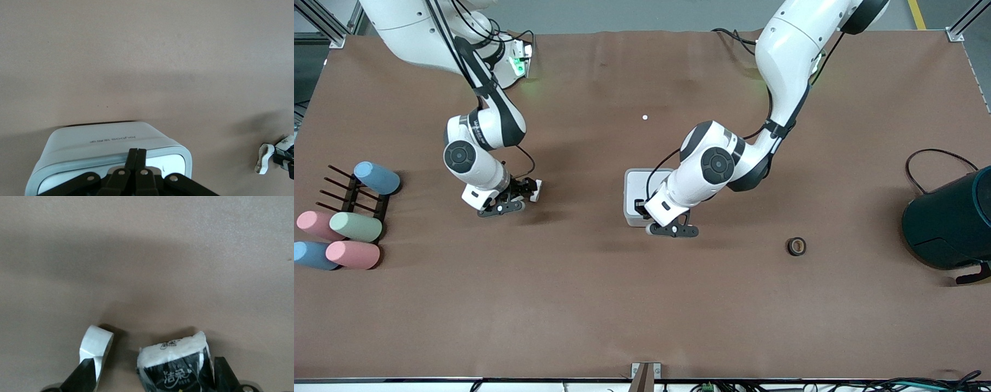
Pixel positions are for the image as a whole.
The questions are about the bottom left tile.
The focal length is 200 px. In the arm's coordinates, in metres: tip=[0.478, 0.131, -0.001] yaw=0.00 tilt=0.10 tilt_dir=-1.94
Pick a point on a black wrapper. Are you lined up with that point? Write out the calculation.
Black wrapper: pixel (174, 381)
Where the gripper would land: (154, 361)
Gap right in the image ~ 0.016 m
Gap up in the image ~ 0.002 m
Image right, in the arm's axes = (cos(yaw), sin(yaw)) = (cos(0.00), sin(0.00)) = (1.000, 0.000)
Image up, in the arm's axes = (-sin(yaw), cos(yaw)) = (0.000, 1.000)
Move = gap right * image right + gap up * image up = 0.016 * (1.000, 0.000) + 0.002 * (0.000, 1.000) = (0.016, 0.002) m
New position = tip + move = (0.478, 0.131) + (0.016, 0.002) = (0.494, 0.133) m
Distance to move = sqrt(0.016**2 + 0.002**2) = 0.016 m
Lined up (within 0.02 m)? 0.016 < 0.02, so yes
